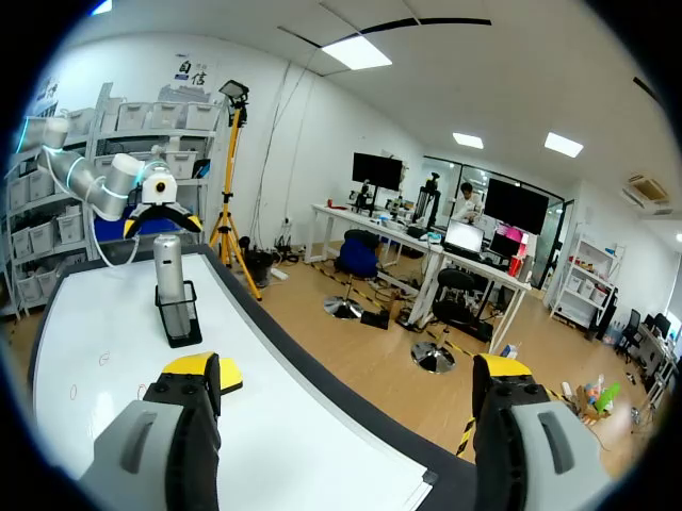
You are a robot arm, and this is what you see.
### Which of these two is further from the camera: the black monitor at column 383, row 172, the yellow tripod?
black monitor

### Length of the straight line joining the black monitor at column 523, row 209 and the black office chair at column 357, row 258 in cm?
155.0

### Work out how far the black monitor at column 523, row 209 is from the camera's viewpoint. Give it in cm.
147.7

